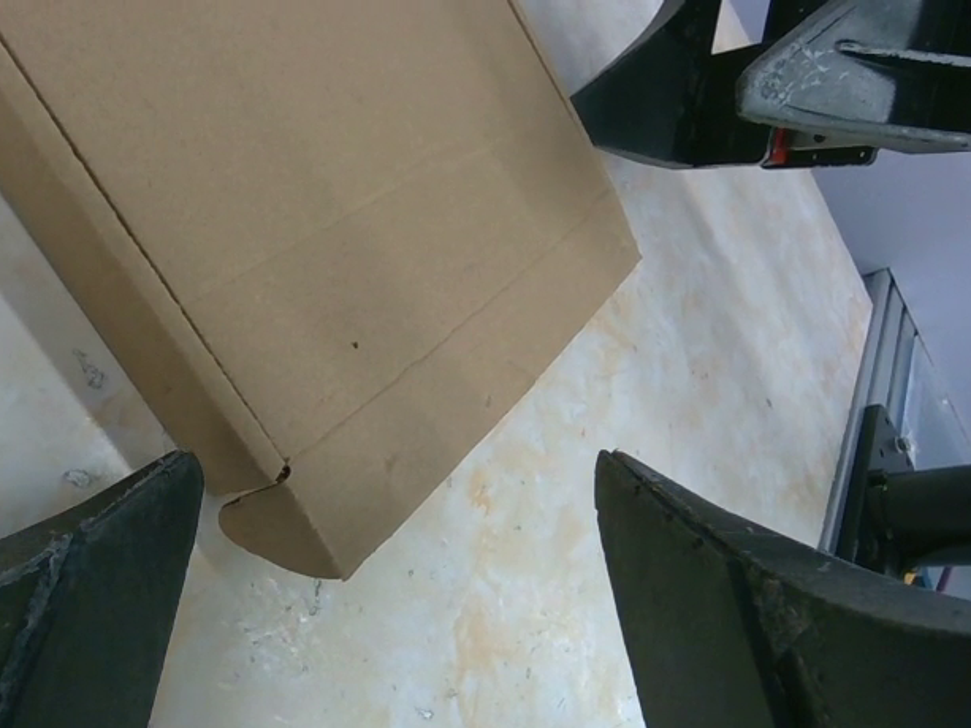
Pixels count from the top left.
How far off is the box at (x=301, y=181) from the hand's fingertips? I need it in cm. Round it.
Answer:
8 centimeters.
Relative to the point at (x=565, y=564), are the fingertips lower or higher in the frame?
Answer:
Higher.
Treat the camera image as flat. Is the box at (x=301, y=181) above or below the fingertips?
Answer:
Above.
